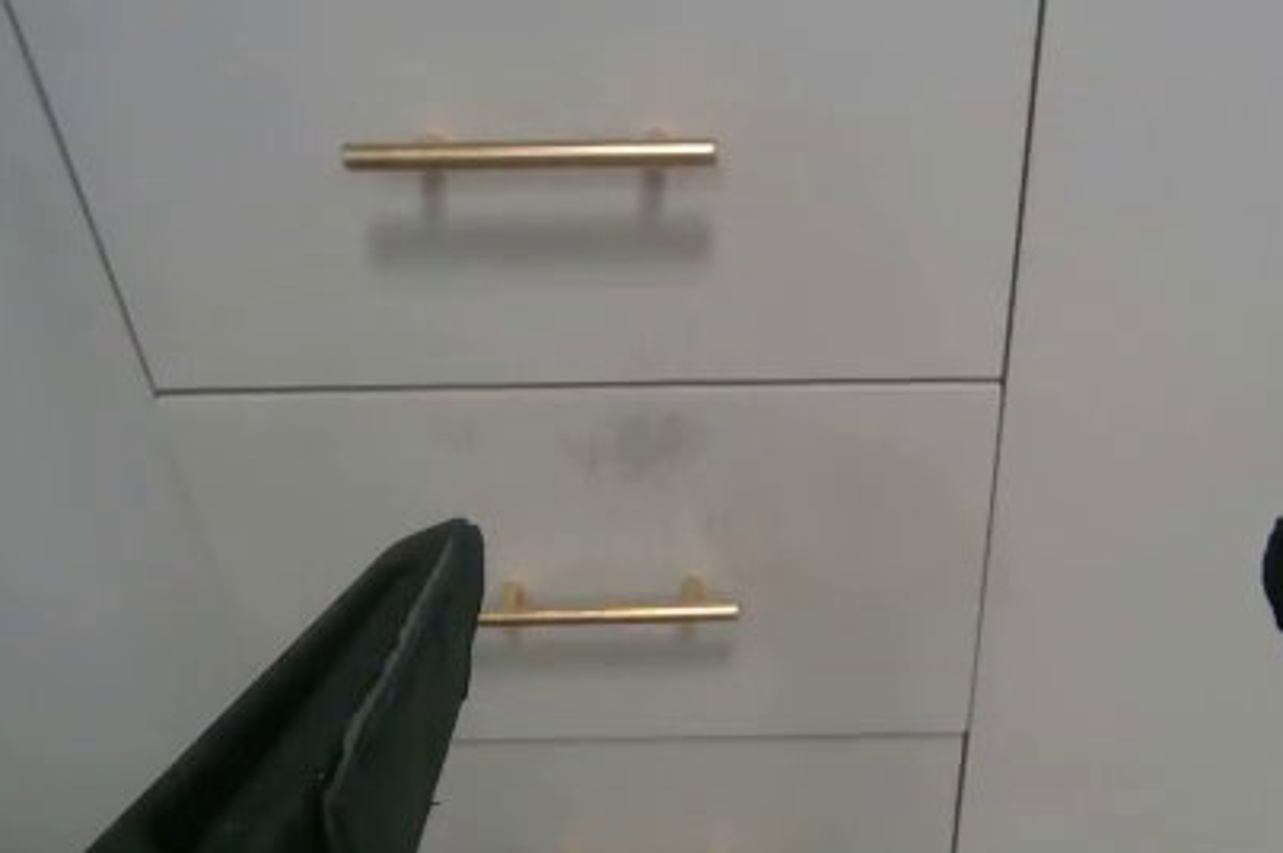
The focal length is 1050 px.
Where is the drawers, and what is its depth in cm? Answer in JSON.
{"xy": [587, 288], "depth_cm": 47.1}
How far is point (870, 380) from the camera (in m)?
0.502
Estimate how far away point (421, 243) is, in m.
0.457
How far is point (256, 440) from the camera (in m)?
0.512
